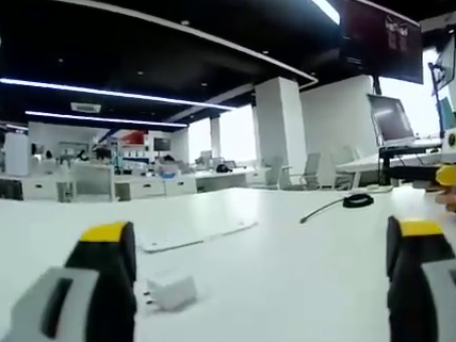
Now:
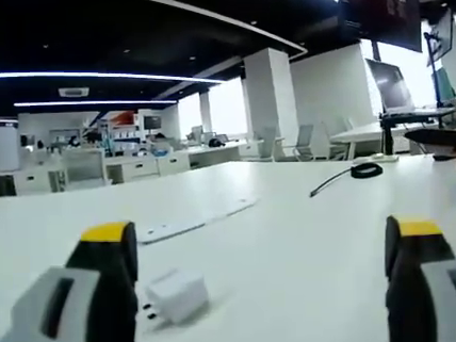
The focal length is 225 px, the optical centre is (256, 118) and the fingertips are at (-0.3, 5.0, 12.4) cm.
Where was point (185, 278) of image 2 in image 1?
[182, 275]
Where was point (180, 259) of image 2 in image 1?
[179, 264]
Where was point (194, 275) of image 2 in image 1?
[189, 273]
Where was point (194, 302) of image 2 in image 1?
[186, 294]
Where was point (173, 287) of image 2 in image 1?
[170, 279]
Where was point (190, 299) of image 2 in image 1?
[182, 291]
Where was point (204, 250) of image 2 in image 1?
[200, 260]
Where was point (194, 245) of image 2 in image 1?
[193, 256]
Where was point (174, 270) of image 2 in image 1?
[173, 269]
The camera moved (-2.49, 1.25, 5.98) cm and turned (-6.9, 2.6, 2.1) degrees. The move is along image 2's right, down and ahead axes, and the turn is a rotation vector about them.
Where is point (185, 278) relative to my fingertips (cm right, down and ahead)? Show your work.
In image 1: (182, 275)
Lens distortion: too large to triangulate
Estimated depth ≈ 15.5 cm
Right of the camera ≈ -6.3 cm
Down from the camera ≈ 14.2 cm
From the fingertips = (right, down, depth) - fingertips = (-6.3, 14.2, 15.5) - (-0.3, 5.0, 12.4) = (-6.0, 9.2, 3.1) cm
Between the fingers? no
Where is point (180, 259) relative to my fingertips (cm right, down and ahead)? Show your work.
In image 1: (179, 264)
Lens distortion: too large to triangulate
Estimated depth ≈ 24.8 cm
Right of the camera ≈ -10.3 cm
Down from the camera ≈ 19.0 cm
From the fingertips = (right, down, depth) - fingertips = (-10.3, 19.0, 24.8) - (-0.3, 5.0, 12.4) = (-10.0, 14.0, 12.4) cm
Between the fingers? no
